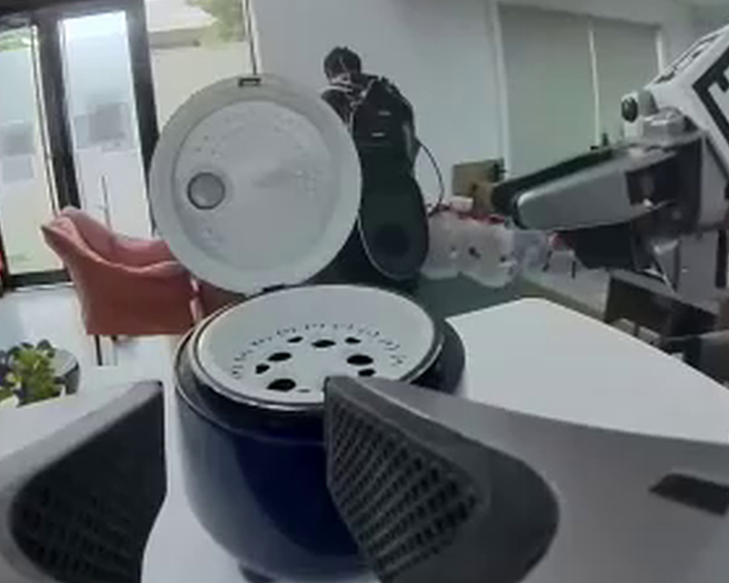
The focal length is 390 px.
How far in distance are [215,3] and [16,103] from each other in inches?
70.34

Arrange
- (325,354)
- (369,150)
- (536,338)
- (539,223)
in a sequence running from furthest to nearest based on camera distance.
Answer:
(369,150) > (536,338) > (325,354) > (539,223)

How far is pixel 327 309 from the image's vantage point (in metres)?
0.442

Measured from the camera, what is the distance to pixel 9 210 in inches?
85.85

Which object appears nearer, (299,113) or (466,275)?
(299,113)

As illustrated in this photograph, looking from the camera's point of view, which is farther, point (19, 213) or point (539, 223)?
point (19, 213)

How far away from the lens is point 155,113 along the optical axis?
2.481 metres

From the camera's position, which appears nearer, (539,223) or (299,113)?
(539,223)

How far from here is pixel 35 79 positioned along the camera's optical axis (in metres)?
1.933

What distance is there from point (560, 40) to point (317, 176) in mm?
4427

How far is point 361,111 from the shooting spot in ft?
5.152

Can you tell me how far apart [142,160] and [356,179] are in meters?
2.805

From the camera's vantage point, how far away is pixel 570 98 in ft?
12.514

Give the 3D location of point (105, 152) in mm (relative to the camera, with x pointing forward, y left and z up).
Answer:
(2434, 1949, 1005)

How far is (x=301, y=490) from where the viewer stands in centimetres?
28.6

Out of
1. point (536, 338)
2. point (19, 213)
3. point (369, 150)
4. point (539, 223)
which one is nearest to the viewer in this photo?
point (539, 223)

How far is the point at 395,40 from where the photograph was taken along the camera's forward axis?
2869 millimetres

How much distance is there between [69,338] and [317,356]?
202.0cm

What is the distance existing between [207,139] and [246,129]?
0.049 metres

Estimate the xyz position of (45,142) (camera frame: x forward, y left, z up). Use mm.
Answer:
(2150, 2345, 1029)

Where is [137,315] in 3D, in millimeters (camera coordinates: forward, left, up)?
(1603, 1000, -147)

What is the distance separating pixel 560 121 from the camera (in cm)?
384.2

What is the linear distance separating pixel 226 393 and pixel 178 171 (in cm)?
25.5
